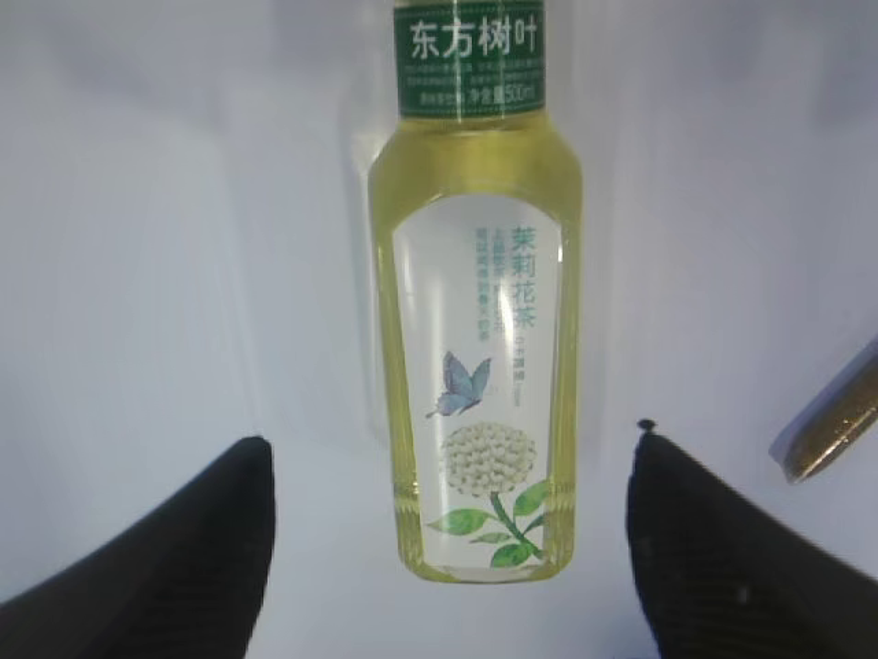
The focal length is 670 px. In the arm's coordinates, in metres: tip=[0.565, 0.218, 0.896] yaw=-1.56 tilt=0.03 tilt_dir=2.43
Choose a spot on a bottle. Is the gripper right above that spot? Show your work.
Bottle: at (473, 179)
Spot straight below the gripper: (453, 333)
Gap right in the picture ≈ 0.004 m
Gap up in the picture ≈ 0.040 m
Picture right, in the arm's axes = (cos(yaw), sin(yaw)) = (cos(-1.56), sin(-1.56)) = (0.011, -1.000)
Picture up, in the arm's axes = (-sin(yaw), cos(yaw)) = (1.000, 0.011)
Move = gap right × picture right + gap up × picture up = 0.004 × (0.011, -1.000) + 0.040 × (1.000, 0.011) = (0.040, -0.004) m
Target = tip + move = (0.565, 0.218) + (0.040, -0.004) = (0.605, 0.214) m
Distance to move = √(0.040² + (-0.004)²) = 0.040 m
Lined up (within 0.02 m)? 0.040 ≥ 0.02, so no
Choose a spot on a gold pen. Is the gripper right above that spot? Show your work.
Gold pen: at (840, 419)
Spot straight below the gripper: (453, 333)
Gap right in the picture ≈ 0.142 m
Gap up in the picture ≈ -0.058 m
Picture right, in the arm's axes = (cos(yaw), sin(yaw)) = (cos(-1.56), sin(-1.56)) = (0.011, -1.000)
Picture up, in the arm's axes = (-sin(yaw), cos(yaw)) = (1.000, 0.011)
Move = gap right × picture right + gap up × picture up = 0.142 × (0.011, -1.000) + (-0.058) × (1.000, 0.011) = (-0.056, -0.143) m
Target = tip + move = (0.565, 0.218) + (-0.056, -0.143) = (0.509, 0.075) m
Distance to move = √((-0.056)² + (-0.143)²) = 0.154 m
Lined up (within 0.02 m)? 0.154 ≥ 0.02, so no
